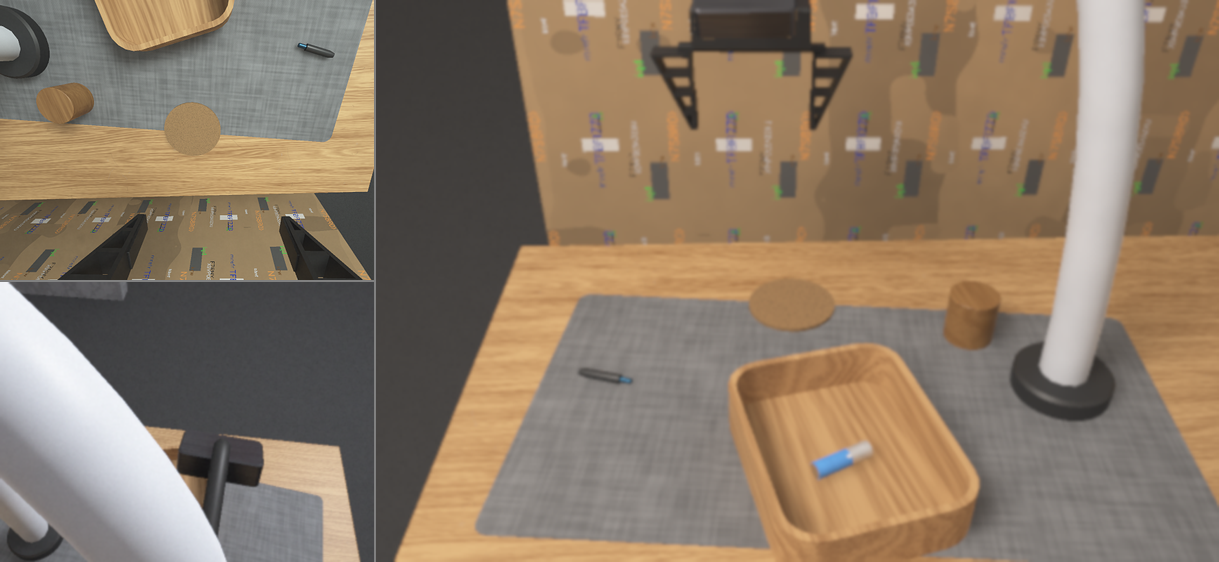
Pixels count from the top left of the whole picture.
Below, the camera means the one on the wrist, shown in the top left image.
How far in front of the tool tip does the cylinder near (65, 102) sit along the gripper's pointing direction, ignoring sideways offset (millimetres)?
Looks like 148 mm.
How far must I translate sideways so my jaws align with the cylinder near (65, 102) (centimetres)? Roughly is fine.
Should be 19 cm left.
